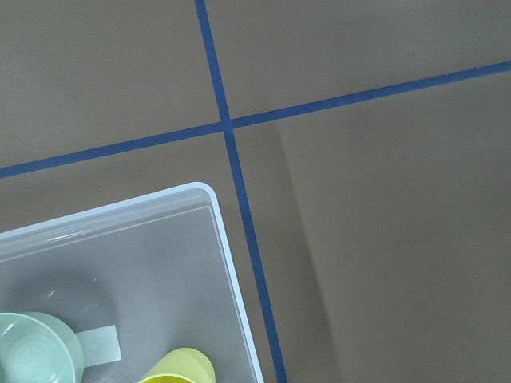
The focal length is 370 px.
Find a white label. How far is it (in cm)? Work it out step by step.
Location: (100, 345)
Edges: (83, 350), (118, 342)
Span in the image = √((118 - 83)² + (350 - 342)²) = 36 px
Actual span ≈ 3.5 cm
Distance from the camera = focal length × actual span / span in the image = 370 × 3.5 / 36 = 36.0 cm
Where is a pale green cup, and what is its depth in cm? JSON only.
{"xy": [37, 351], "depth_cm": 36.4}
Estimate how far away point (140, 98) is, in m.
0.38
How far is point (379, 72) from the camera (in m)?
0.38
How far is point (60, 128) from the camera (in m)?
0.37
